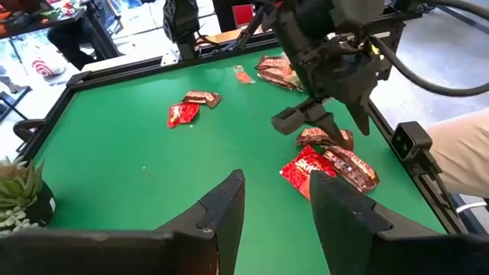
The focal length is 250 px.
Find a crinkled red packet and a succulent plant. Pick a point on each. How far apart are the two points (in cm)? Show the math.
Crinkled red packet: at (309, 161), depth ≈ 38.6 cm
Succulent plant: at (21, 178), depth ≈ 36.3 cm
Gap in the image plane ≈ 43.3 cm
Depth gap = 38.6 - 36.3 = 2.3 cm
Distance = √(gap in the image plane² + depth gap²) = √(43.3² + 2.3²) = 43.4 cm
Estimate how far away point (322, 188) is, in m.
0.086
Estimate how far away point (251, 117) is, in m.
0.508
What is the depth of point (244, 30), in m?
0.650
